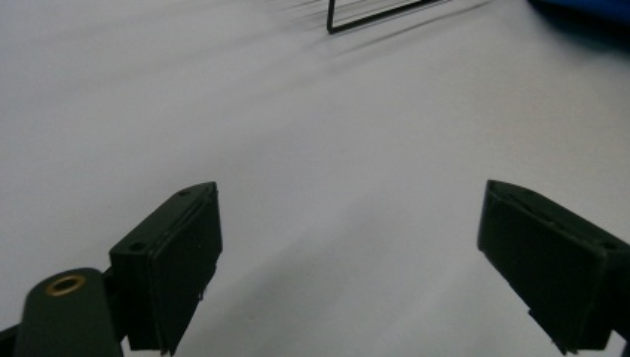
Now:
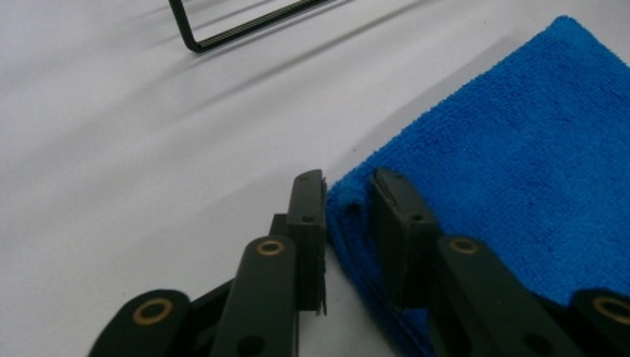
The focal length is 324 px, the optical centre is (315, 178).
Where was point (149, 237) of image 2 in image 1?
[330, 100]
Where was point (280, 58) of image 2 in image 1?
[373, 37]
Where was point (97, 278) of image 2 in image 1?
[311, 113]
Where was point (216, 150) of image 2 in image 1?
[353, 71]
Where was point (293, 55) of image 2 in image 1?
[380, 36]
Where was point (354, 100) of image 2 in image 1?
[418, 55]
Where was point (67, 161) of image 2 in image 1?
[280, 72]
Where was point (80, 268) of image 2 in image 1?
[302, 110]
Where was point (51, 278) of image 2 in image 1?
[289, 112]
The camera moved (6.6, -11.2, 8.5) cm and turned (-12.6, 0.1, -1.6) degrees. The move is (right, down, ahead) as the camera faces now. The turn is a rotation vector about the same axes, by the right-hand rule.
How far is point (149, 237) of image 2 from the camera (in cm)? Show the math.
Same point in image 1: (330, 100)
Lens distortion: small
Corrected for the turn = (330, 100) rotated by (12.6, -0.1, 1.6) degrees = (334, 20)
Disparity in y = 20 − 237 = -217 px
Pixels from centre = 20 − 178 = -158 px
Depth = (focal length × move down − pixels from centre × move ahead) / disparity = (324 × (-11.2) − (-158) × 8.5) / (-217) = (-3628.8 − (-1343)) / (-217) = -2285.8 / (-217) = 10.5 cm
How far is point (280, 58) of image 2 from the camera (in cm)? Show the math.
Same point in image 1: (373, 37)
Lens distortion: small
Corrected for the turn = (373, 37) rotated by (12.6, -0.1, 1.6) degrees = (386, -56)
Disparity in y = -56 − 58 = -114 px
Pixels from centre = -56 − 178 = -234 px
Depth = (focal length × move down − pixels from centre × move ahead) / disparity = (324 × (-11.2) − (-234) × 8.5) / (-114) = (-3628.8 − (-1989)) / (-114) = -1639.8 / (-114) = 14.4 cm
